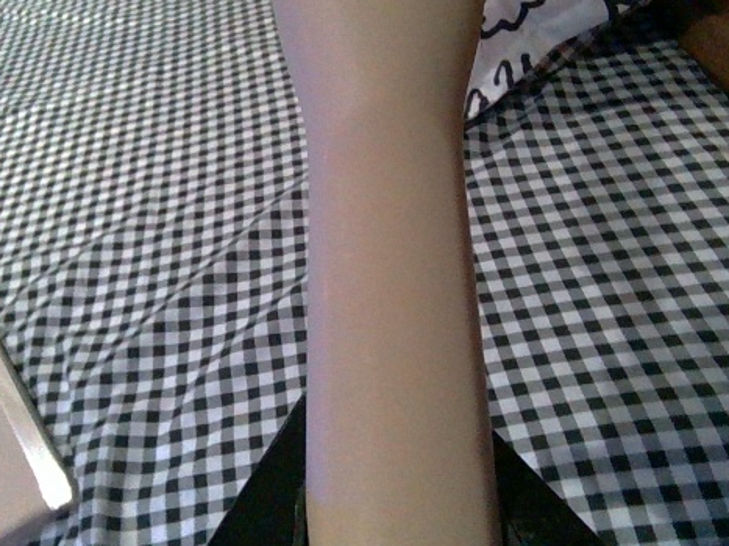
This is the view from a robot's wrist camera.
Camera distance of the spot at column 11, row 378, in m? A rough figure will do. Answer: 0.51 m
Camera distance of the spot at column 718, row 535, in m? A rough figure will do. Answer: 0.36 m
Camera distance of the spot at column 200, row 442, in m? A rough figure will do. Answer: 0.46 m
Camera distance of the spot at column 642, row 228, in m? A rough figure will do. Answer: 0.49 m
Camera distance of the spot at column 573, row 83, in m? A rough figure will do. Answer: 0.61 m
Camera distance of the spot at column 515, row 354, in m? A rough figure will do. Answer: 0.45 m
